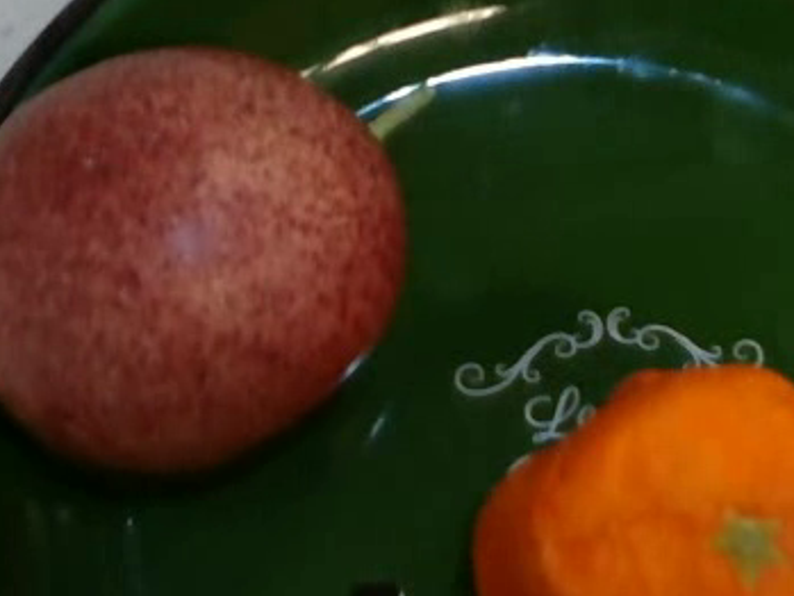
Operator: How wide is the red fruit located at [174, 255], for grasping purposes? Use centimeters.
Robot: My estimate is 6.4cm.
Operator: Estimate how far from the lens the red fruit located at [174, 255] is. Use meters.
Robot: 0.181m.
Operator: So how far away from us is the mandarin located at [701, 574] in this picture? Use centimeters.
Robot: Maybe 18.5cm.
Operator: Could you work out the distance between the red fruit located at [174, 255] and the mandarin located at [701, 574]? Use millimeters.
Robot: Looks like 82mm.
